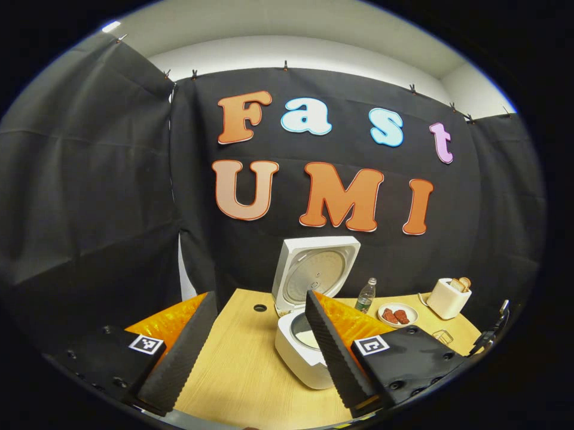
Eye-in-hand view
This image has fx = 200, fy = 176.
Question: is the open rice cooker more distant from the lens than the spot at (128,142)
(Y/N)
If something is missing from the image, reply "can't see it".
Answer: N

